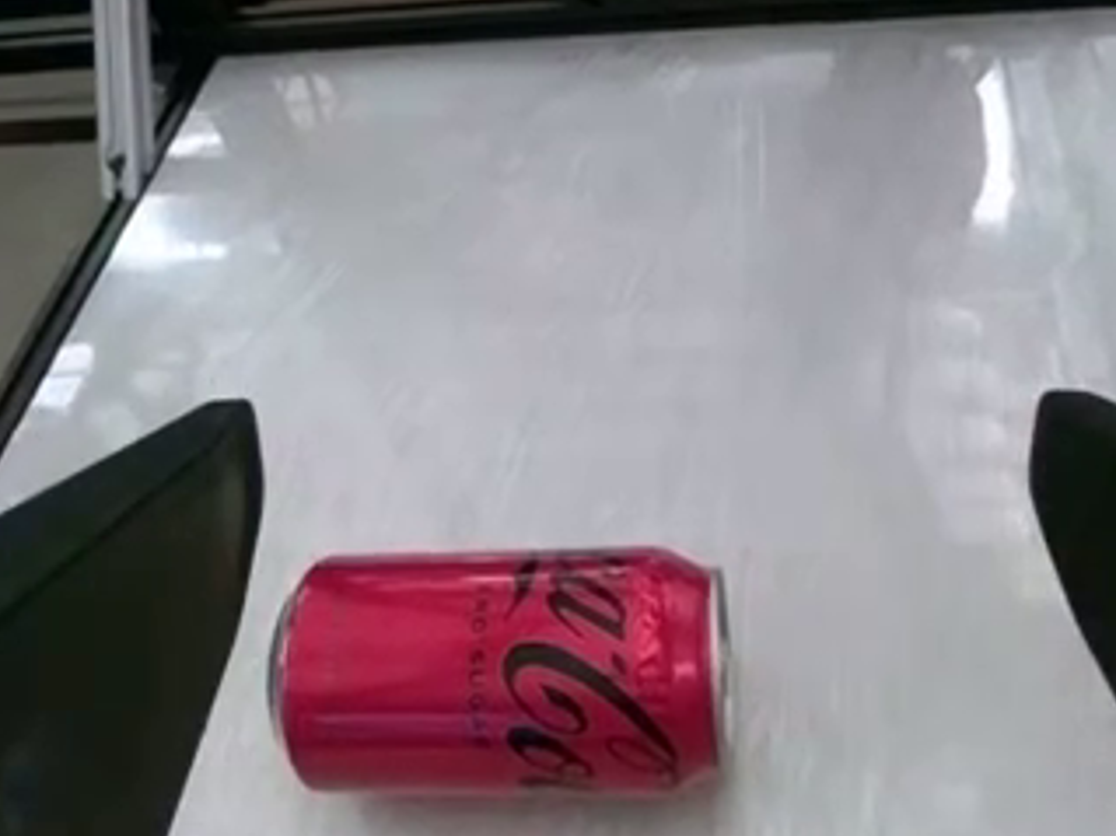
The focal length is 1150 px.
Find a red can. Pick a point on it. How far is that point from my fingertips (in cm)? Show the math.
Where the fingertips would meet: at (646, 471), depth ≈ 10.9 cm
Red can: at (498, 673), depth ≈ 29.6 cm
Ahead = object depth - fingertip depth = 29.6 - 10.9 = 18.7 cm
Right of the fingertips ≈ -2.0 cm
Down from the fingertips ≈ 8.4 cm
Straight-line distance = √(ahead² + right² + down²) = √(18.7² + (-2.0)² + 8.4²) = 20.6 cm
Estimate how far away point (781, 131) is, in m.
0.499
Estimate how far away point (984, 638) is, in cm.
33.7
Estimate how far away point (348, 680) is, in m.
0.306
